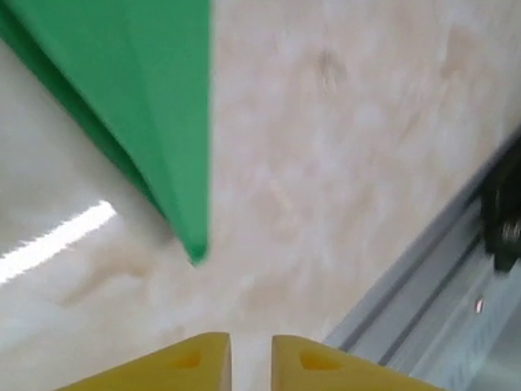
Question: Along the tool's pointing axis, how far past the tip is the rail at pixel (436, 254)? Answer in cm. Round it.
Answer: About 17 centimeters.

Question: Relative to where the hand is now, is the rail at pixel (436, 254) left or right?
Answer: Confirmed: right.

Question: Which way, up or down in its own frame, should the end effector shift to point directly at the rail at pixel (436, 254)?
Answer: It's down in the gripper's frame.

